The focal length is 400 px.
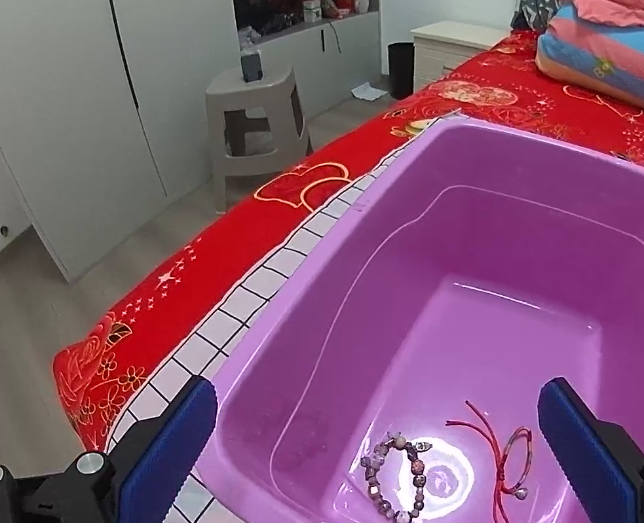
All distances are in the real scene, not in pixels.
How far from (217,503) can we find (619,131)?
1.039 metres

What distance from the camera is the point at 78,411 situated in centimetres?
40.5

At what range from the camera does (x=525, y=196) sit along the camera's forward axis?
347 millimetres

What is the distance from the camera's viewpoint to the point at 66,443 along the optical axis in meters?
0.858

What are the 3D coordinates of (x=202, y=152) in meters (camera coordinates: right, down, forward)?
(-0.505, -0.451, 1.585)

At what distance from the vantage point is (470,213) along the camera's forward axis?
390 millimetres

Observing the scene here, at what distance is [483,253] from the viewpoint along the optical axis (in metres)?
0.409

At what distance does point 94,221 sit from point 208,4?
913 millimetres

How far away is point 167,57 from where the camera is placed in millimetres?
1262

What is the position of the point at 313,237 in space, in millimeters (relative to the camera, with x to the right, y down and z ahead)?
(-11, -31, 520)

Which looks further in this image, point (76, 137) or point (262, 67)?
point (262, 67)

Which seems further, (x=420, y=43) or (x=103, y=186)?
(x=420, y=43)

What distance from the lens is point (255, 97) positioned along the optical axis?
121.5 cm

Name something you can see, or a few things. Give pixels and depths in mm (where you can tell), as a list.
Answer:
- beaded bracelet (395, 480)
- purple tub (312, 287): 219 mm
- red string bracelet (509, 467)

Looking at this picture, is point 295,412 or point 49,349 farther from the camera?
point 49,349

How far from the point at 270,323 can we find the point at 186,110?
4.824 ft

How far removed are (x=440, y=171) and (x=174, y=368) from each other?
1.107 ft

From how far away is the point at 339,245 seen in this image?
0.238 meters
